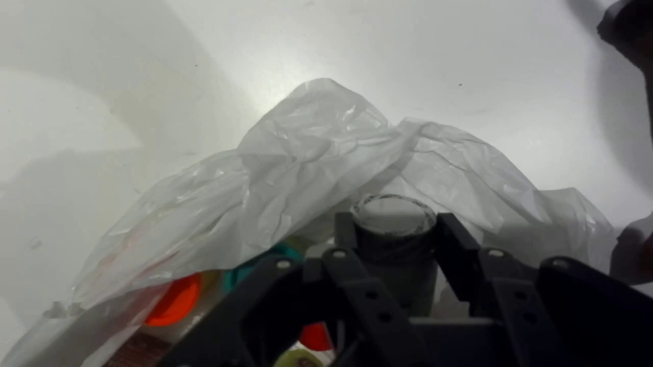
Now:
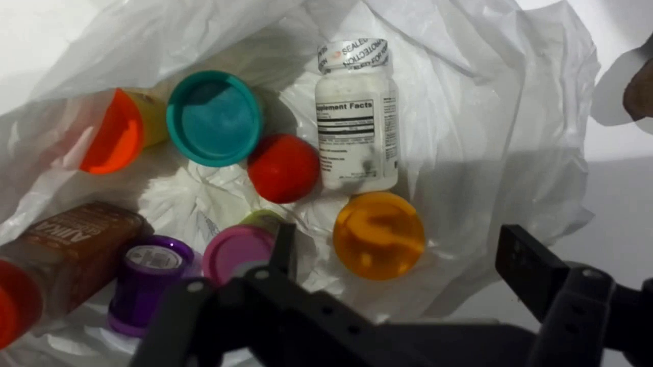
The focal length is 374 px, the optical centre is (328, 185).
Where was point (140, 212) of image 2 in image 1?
hidden
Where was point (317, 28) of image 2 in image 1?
[358, 191]
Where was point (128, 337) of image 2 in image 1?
out of view
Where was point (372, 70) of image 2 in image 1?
hidden
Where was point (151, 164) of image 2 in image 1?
[200, 306]
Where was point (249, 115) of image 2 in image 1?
hidden
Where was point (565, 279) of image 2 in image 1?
on the gripper
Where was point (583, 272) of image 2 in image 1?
on the gripper
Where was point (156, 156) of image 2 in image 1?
[203, 295]
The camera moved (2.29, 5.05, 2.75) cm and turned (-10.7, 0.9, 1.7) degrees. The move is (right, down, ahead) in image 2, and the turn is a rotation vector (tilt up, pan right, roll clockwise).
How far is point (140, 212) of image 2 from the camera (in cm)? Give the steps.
Same point in image 1: hidden, so can't triangulate
Estimated depth ~ 27.0 cm
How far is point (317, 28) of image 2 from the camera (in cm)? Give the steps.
Same point in image 1: (358, 191)
Lens distortion: small
With the camera's turn undone = (358, 191) rotated by (10.7, -0.9, -1.7) degrees = (352, 120)
Shift in y = 120 - 28 = 92 px
Pixels from centre = 120 - 185 = -65 px
Depth = (focal length * move down - pixels from centre * move ahead) / shift = (374 * 5.05 - (-65) * 2.75) / 92 = (1888.7 - (-178.75)) / 92 = 2067.45 / 92 = 22.5 cm
